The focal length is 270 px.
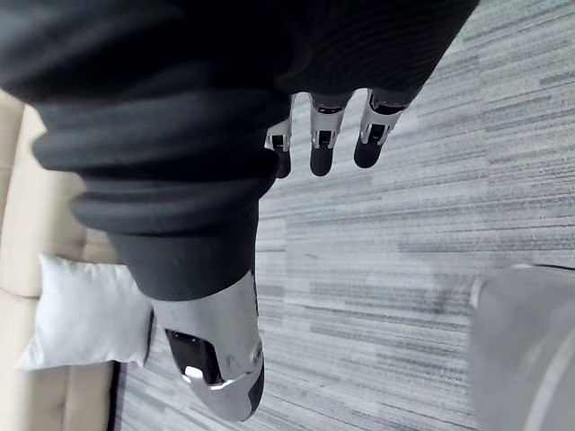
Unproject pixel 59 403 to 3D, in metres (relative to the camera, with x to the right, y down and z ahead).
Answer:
(-0.835, 0.671, 1.006)

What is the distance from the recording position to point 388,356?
58.6 cm

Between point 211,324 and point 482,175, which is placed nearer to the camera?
point 211,324

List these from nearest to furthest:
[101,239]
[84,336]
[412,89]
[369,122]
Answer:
[412,89] → [369,122] → [84,336] → [101,239]

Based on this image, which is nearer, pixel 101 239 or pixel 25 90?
pixel 25 90

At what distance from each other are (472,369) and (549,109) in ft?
1.608

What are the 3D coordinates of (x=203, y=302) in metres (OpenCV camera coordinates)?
(-0.017, 0.017, 0.061)

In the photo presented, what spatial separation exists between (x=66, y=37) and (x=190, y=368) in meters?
0.069

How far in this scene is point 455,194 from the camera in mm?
548

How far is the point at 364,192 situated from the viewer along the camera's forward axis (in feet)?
2.166

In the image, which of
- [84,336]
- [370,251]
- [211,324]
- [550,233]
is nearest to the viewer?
[211,324]

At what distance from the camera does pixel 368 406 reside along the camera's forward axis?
0.595m

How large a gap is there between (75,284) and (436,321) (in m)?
1.146

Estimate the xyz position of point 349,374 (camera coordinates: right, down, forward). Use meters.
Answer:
(0.161, 0.346, 0.630)

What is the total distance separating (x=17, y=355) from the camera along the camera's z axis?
3.086ft

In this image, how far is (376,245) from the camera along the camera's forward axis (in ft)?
2.063

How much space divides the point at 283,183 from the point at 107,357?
91.9cm

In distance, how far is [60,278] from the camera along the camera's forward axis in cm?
97.4

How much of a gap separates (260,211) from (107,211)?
31.90 inches

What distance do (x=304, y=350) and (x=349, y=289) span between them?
0.208 meters

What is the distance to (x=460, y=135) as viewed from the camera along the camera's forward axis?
0.555 metres

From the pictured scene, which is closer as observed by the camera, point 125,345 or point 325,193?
point 325,193

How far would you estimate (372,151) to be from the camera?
16.5 cm
